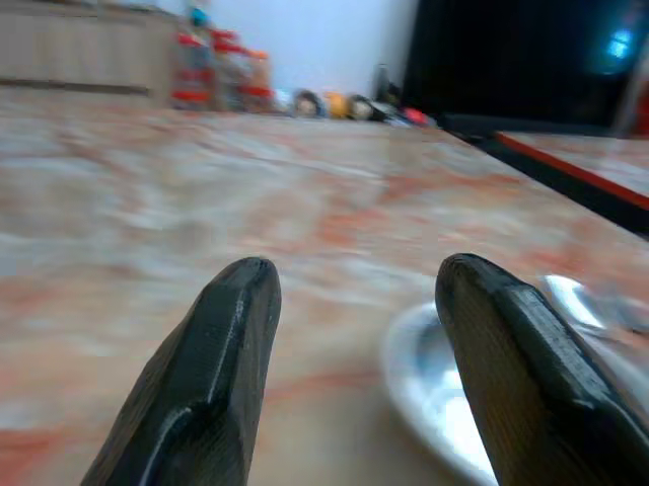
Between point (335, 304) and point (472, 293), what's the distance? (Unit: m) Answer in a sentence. The distance from point (335, 304) to point (472, 293) is 0.204 metres.
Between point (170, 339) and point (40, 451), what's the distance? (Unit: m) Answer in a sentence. The distance from point (170, 339) to point (40, 451) is 0.155 metres.
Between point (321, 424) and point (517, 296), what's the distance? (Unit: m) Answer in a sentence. The distance from point (321, 424) to point (517, 296) is 0.140 metres.
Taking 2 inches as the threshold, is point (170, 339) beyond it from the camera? yes
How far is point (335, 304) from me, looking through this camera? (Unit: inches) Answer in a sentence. Looking through the camera, point (335, 304) is about 11.1 inches away.
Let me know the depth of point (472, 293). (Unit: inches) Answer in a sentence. The depth of point (472, 293) is 3.3 inches.
